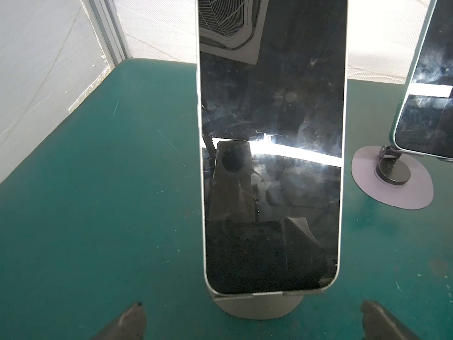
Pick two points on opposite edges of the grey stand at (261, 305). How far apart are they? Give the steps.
Real span ≈ 5.7 cm
Edge pixels: (216, 304), (295, 307)
Apparent span = sqrt((295 - 216)^2 + (307 - 304)^2) = 79 px
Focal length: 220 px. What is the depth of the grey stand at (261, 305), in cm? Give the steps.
Depth = focal length * real span / apparent span = 220 * 5.7 / 79 = 15.9 cm
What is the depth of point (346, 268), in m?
0.179
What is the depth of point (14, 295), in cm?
15.9
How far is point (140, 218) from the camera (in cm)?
20.0
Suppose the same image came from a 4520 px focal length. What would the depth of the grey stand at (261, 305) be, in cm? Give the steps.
Depth = focal length * real span / apparent span = 4520 * 5.7 / 79 = 326.1 cm
